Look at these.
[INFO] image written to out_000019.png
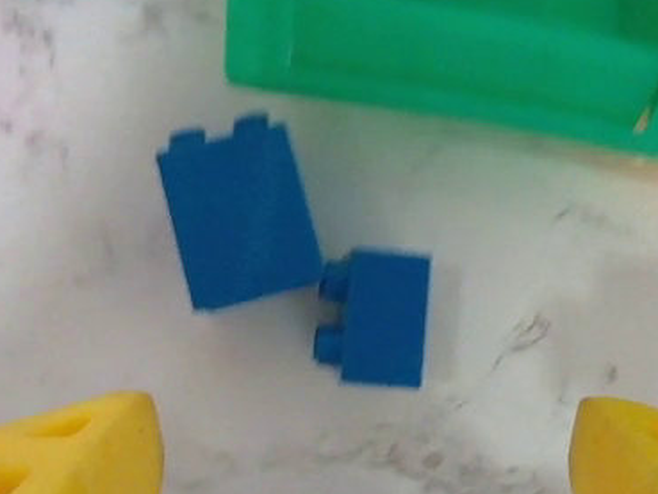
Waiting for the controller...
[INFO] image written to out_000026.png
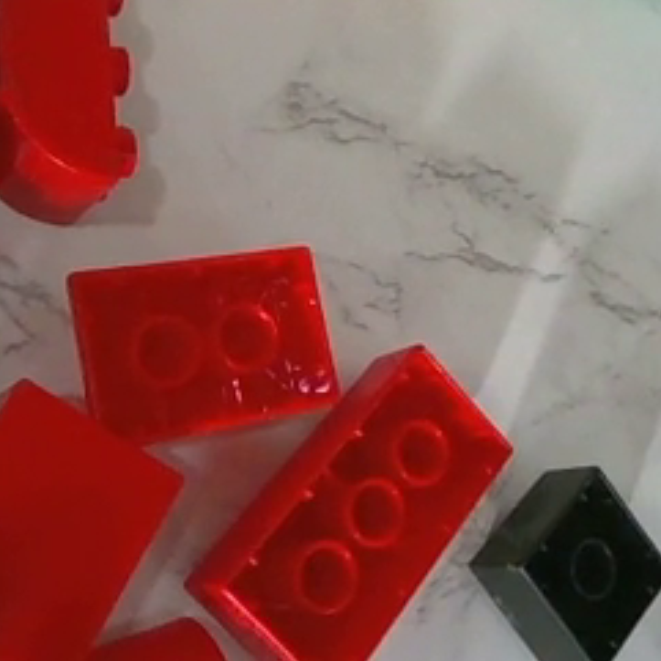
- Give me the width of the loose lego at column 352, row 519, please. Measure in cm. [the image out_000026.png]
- My estimate is 3.6cm.
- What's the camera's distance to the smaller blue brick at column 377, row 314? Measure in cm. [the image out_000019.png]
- It's about 16.3cm away.
